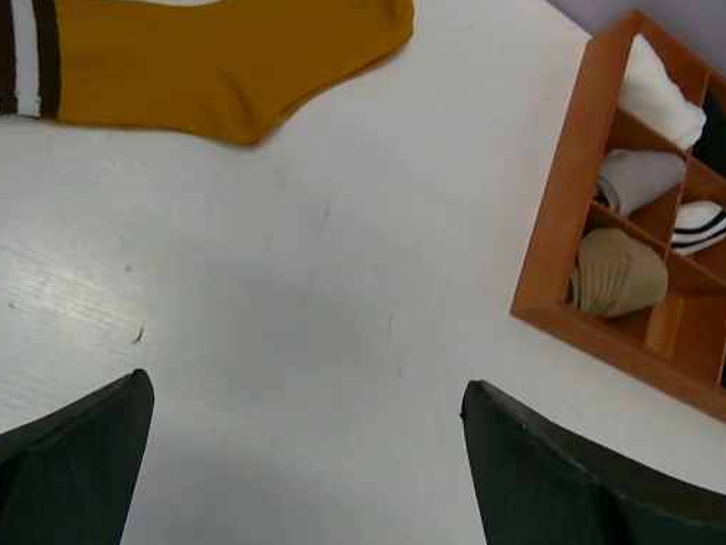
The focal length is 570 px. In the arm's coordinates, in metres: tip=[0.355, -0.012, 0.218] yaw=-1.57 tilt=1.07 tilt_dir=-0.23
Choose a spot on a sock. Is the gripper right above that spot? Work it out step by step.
Sock: pixel (223, 68)
Where the gripper would land: (189, 396)
Gap right in the picture: about 0.009 m
Gap up in the picture: about 0.207 m
Picture right, in the arm's axes = (cos(yaw), sin(yaw)) = (cos(-1.57), sin(-1.57)) = (0.001, -1.000)
Picture up, in the arm's axes = (-sin(yaw), cos(yaw)) = (1.000, 0.001)
Move = gap right * picture right + gap up * picture up = 0.009 * (0.001, -1.000) + 0.207 * (1.000, 0.001) = (0.207, -0.009) m
New position = tip + move = (0.355, -0.012) + (0.207, -0.009) = (0.562, -0.021) m
Distance to move = sqrt(0.207^2 + (-0.009)^2) = 0.207 m
Lined up (within 0.02 m)? 0.207 >= 0.02, so no
